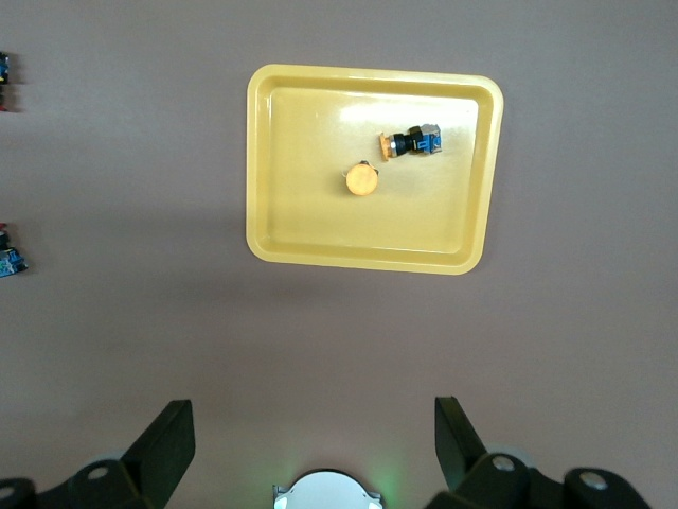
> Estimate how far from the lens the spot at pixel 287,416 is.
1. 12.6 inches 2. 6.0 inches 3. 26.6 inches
3. 26.6 inches
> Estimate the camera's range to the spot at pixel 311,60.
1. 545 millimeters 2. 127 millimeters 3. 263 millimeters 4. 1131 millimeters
1. 545 millimeters
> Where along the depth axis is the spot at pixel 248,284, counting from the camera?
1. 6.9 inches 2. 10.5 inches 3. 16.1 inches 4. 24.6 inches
4. 24.6 inches
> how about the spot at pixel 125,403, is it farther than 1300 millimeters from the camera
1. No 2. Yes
1. No
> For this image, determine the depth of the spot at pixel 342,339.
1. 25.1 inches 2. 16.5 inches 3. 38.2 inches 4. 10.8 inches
1. 25.1 inches
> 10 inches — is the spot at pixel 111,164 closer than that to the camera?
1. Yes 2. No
2. No
